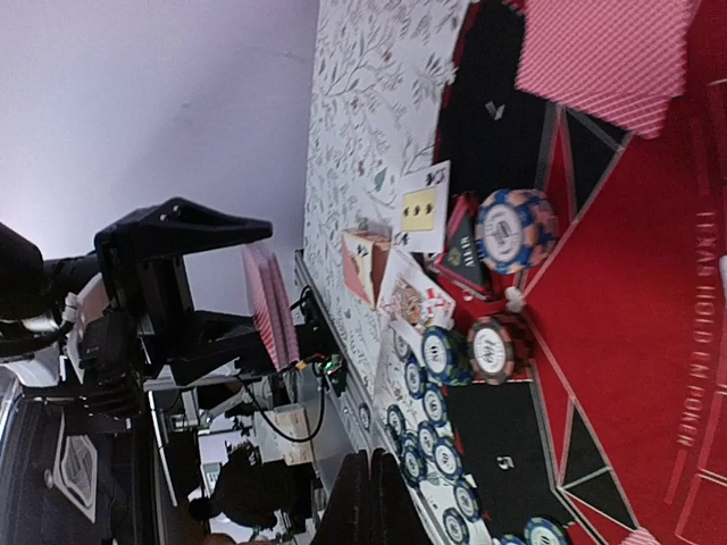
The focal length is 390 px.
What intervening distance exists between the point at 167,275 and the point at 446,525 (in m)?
0.314

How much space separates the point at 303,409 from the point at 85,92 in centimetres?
82.7

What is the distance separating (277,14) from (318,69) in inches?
5.50

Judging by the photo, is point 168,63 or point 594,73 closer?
point 594,73

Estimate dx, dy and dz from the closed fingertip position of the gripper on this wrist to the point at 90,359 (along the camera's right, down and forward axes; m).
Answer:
(-0.116, -0.015, 0.037)

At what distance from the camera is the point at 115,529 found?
2.837 m

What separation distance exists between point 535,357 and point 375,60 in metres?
0.302

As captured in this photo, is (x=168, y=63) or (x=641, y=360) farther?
(x=168, y=63)

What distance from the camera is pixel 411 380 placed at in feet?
1.102

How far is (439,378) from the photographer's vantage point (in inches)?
9.96

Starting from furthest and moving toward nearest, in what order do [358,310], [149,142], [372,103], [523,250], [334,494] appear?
[149,142]
[358,310]
[372,103]
[523,250]
[334,494]

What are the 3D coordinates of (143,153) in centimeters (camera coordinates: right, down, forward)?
(-37.4, -19.6, 56.0)

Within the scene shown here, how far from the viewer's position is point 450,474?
0.284 meters

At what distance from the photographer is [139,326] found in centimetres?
20.1

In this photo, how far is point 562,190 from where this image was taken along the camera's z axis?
0.544 feet

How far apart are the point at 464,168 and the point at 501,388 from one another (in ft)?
0.462

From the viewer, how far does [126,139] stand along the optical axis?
534mm

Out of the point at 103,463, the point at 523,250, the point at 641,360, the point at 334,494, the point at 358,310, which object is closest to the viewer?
the point at 334,494

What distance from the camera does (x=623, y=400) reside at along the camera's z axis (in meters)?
0.140

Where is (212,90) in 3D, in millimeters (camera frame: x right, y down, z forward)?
(-249, -293, 552)

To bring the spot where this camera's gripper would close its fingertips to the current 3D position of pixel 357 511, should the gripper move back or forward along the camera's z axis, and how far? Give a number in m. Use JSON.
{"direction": "back", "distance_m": 0.028}

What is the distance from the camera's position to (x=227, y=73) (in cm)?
54.5

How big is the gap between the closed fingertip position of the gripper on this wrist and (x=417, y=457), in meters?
0.276

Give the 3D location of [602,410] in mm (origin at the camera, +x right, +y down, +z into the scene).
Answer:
(111, 66, 151)

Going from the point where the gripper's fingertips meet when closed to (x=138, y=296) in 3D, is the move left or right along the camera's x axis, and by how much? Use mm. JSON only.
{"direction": "left", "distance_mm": 132}

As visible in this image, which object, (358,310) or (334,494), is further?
(358,310)

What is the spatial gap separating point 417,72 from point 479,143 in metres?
0.101
